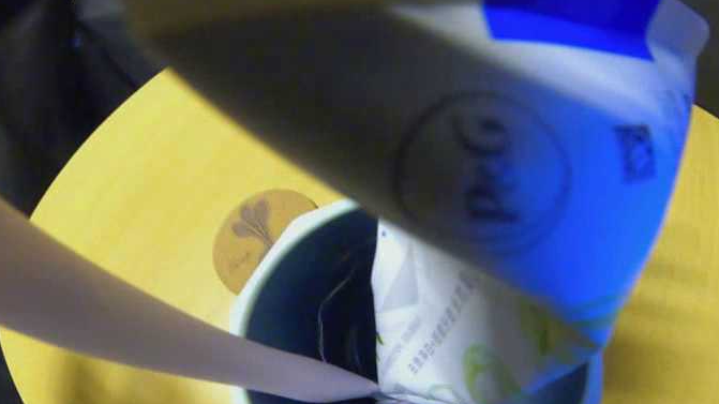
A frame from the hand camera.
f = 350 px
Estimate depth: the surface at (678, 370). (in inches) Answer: about 3.9 inches
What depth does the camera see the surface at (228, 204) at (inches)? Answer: about 9.1 inches
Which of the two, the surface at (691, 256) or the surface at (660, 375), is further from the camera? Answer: the surface at (691, 256)
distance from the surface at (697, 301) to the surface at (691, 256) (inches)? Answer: about 1.3 inches
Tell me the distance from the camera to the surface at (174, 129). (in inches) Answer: about 12.4 inches
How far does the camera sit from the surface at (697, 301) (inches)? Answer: about 4.7 inches
